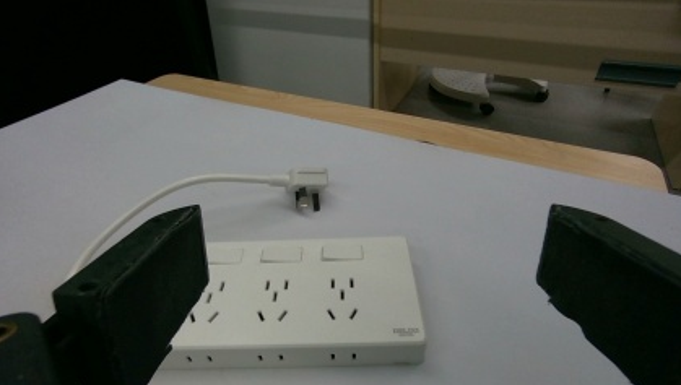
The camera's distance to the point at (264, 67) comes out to 170.4cm.
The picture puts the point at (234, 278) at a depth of 24.3cm.
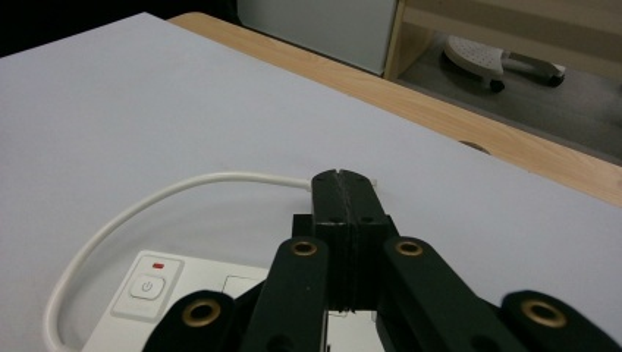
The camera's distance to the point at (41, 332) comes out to 19.0cm.
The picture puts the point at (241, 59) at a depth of 43.3cm.
